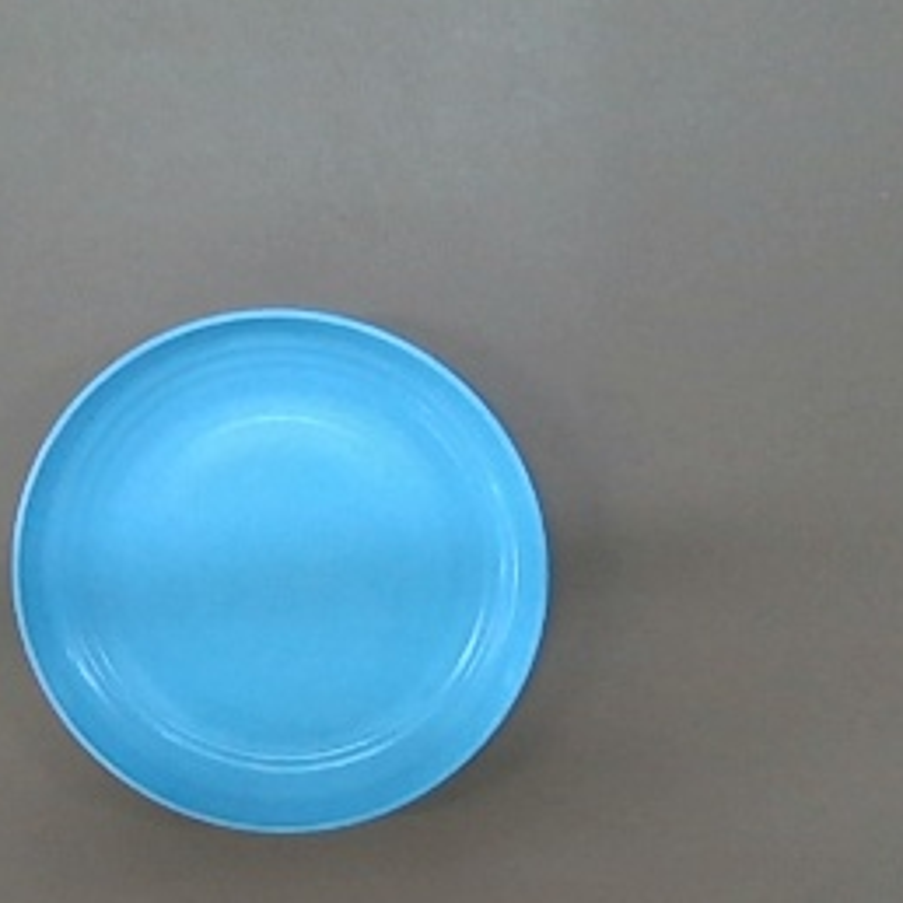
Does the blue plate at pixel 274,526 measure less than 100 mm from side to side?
no

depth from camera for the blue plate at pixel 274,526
roughly 0.511 m

